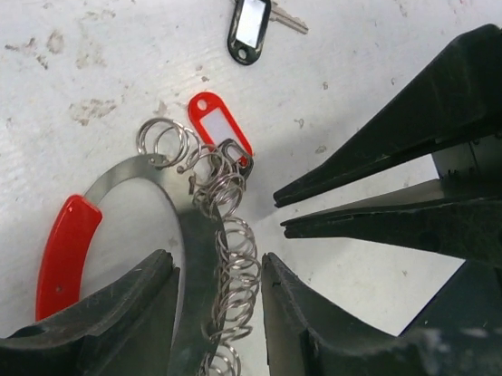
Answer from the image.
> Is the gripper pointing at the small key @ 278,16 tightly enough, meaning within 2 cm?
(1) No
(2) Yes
(1)
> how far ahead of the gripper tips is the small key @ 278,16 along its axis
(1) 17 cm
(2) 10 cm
(1)
